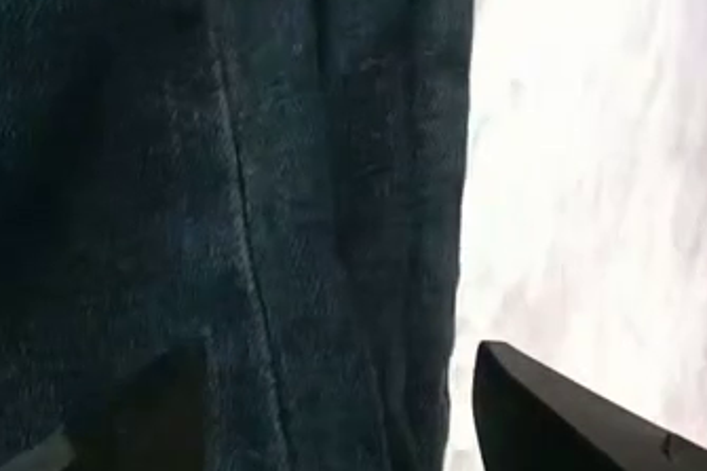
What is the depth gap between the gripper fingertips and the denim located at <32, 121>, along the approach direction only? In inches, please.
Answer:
Roughly 0.9 inches.
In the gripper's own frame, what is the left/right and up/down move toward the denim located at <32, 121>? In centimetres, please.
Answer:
You'd move 5.2 centimetres left and 3.6 centimetres up.
